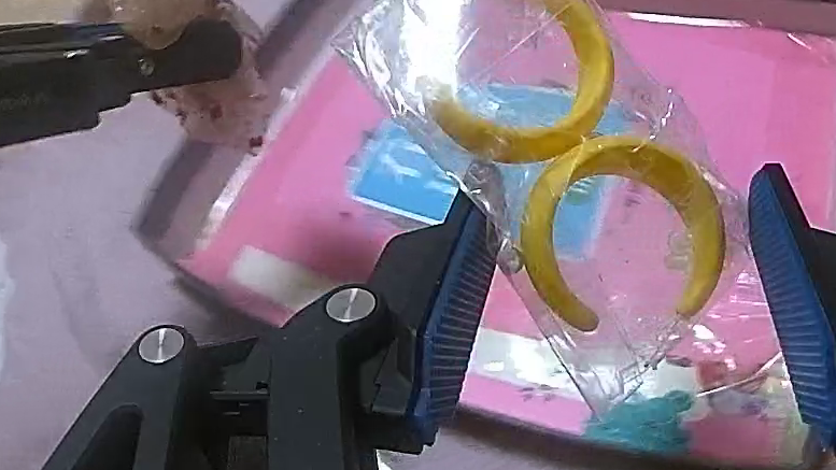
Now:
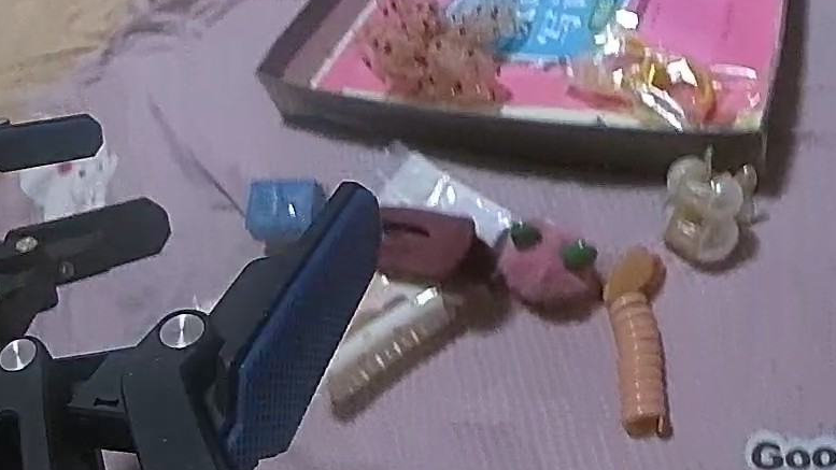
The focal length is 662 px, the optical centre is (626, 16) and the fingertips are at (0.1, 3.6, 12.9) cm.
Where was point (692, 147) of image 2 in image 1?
[705, 469]
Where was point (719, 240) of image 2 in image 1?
out of view
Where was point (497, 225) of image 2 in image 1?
out of view
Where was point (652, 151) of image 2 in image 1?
[651, 458]
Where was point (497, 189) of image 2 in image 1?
out of view
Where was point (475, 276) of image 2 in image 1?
out of view
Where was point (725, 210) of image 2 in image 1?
out of view
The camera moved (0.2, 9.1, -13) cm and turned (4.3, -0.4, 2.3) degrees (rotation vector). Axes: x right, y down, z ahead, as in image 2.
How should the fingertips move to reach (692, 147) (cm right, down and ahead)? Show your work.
In image 1: (705, 469)
Lens distortion: too large to triangulate
Depth ≈ 28.8 cm
Right of the camera = (x − centre x) × depth / focal length = (692 − 626) × 28.8 / 662 = 2.9 cm
Down from the camera = (y − centre y) × depth / focal length = (147 − 16) × 28.8 / 662 = 5.7 cm
Offset = (right, down, depth) − fingertips = (2.9, 5.7, 28.8) − (0.1, 3.6, 12.9) = (2.8, 2.1, 15.9) cm
Between the fingers? no
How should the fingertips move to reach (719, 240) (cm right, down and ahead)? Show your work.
In image 1: out of view, so can't triangulate
Depth ≈ 26.4 cm
Right of the camera ≈ 3.9 cm
Down from the camera ≈ 9.4 cm
Offset = (right, down, depth) − fingertips = (3.9, 9.4, 26.4) − (0.1, 3.6, 12.9) = (3.8, 5.8, 13.5) cm
Between the fingers? no
